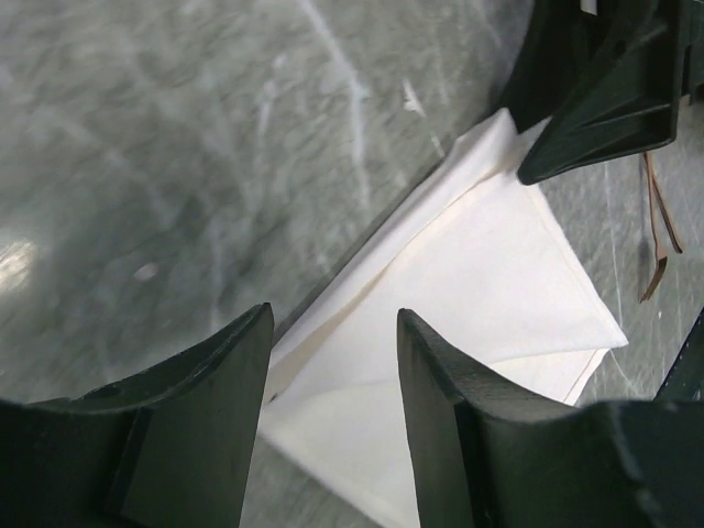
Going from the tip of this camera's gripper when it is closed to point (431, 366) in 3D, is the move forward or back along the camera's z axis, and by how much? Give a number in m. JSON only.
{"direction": "back", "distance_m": 0.057}

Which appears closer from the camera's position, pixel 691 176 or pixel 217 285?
pixel 217 285

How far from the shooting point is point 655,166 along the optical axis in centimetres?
42.8

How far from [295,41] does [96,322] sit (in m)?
0.163

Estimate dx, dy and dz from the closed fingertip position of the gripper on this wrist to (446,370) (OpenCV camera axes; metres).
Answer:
(0.026, 0.004, -0.059)

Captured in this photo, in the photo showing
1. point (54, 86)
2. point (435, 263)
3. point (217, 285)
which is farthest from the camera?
point (435, 263)

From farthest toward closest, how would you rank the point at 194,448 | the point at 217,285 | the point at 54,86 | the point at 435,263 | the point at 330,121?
the point at 435,263
the point at 330,121
the point at 217,285
the point at 54,86
the point at 194,448

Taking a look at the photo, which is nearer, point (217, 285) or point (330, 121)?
point (217, 285)

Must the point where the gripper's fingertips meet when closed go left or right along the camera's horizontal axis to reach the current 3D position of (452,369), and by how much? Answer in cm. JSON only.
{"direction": "right", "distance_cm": 2.8}

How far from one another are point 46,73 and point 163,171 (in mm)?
53

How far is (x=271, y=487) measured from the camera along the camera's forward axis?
22.6cm

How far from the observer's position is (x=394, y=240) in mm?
249

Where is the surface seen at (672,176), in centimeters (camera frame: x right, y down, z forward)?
(34.1, -9.5, 45.0)

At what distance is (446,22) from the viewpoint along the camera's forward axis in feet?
0.881

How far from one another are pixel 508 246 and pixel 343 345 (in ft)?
0.473

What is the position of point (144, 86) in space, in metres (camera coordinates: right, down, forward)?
(-0.088, -0.077, 0.182)

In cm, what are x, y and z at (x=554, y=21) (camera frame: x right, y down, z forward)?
(12.1, -14.5, 25.1)

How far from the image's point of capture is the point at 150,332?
18.9 cm

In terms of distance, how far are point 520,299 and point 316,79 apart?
0.210 m

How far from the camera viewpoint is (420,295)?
0.877 ft

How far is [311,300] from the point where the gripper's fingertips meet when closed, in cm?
8.4

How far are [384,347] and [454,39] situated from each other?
20.0 cm

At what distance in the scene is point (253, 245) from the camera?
212 millimetres

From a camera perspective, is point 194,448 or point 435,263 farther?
point 435,263

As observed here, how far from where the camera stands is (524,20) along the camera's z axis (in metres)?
0.308

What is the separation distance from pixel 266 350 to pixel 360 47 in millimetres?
179

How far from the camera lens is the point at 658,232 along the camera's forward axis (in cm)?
43.6
